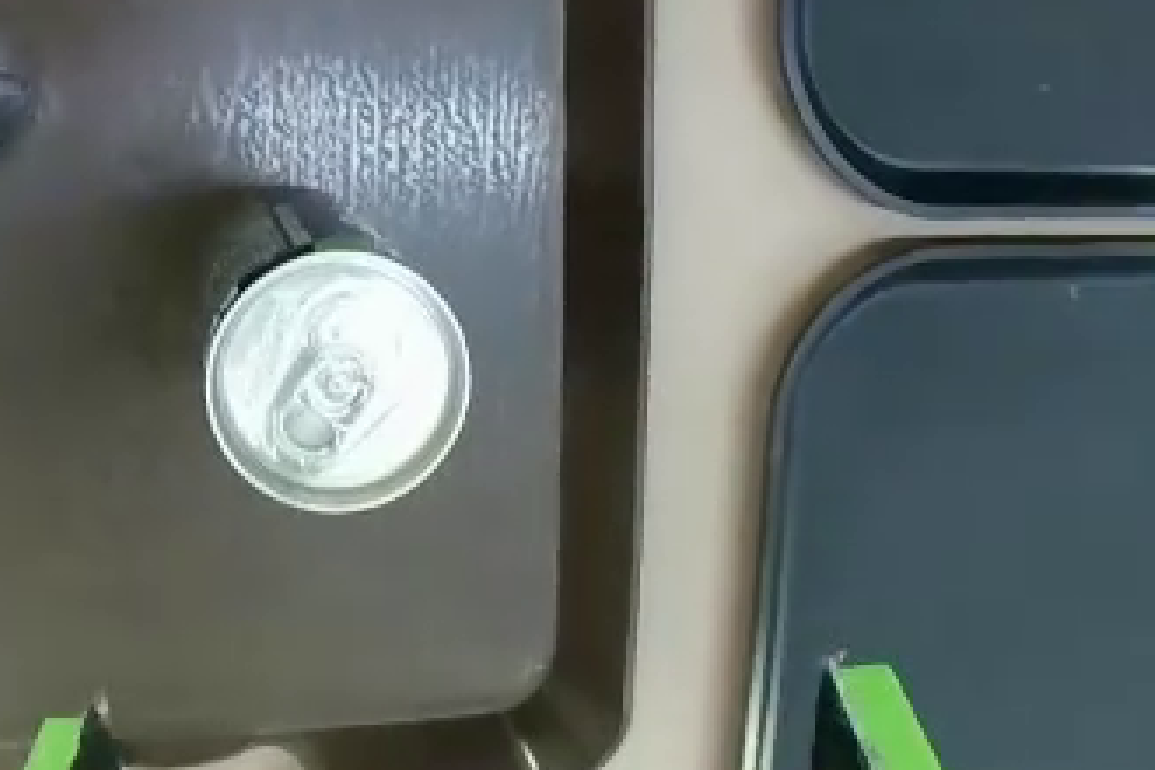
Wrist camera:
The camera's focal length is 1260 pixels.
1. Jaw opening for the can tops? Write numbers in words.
Five centimetres.
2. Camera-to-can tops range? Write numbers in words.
Twenty-four centimetres.
